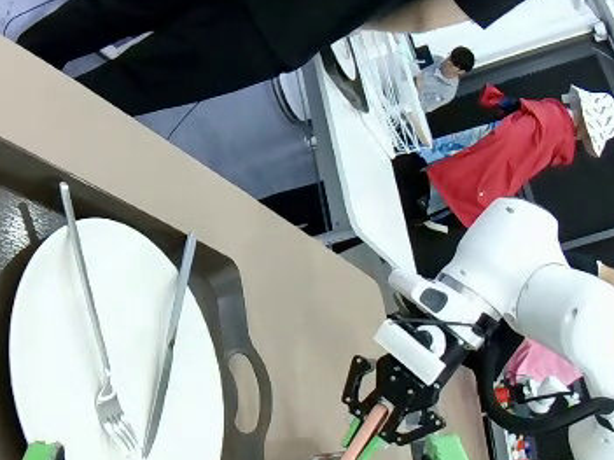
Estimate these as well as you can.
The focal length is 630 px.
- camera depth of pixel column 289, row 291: 34.1 in
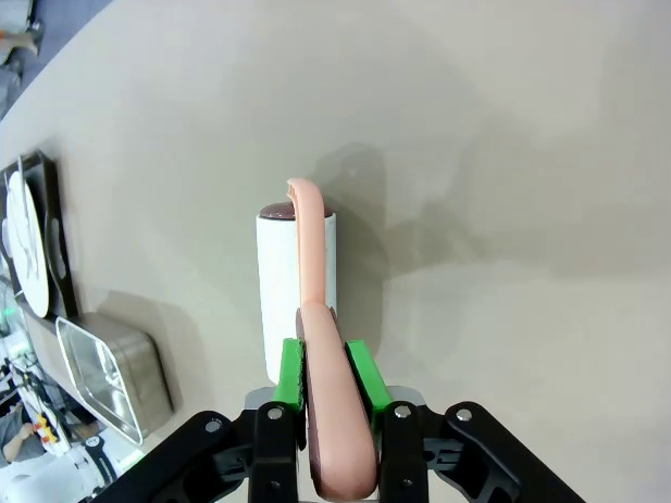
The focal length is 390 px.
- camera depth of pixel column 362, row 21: 7.6 in
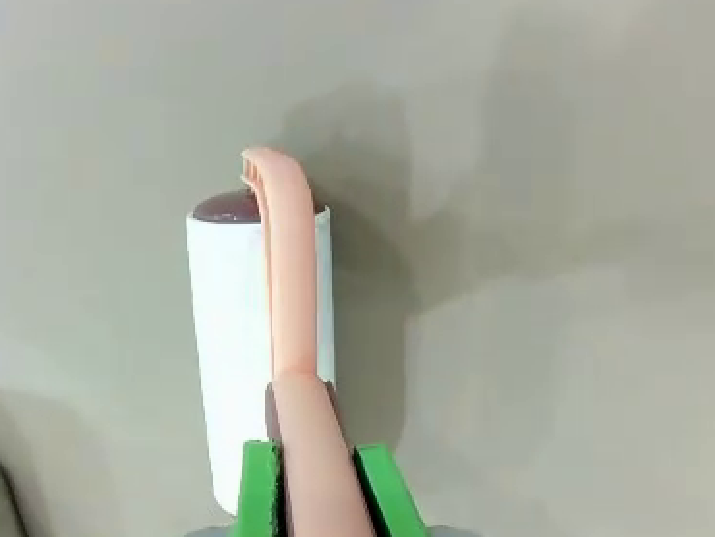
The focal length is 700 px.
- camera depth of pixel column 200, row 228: 7.4 in
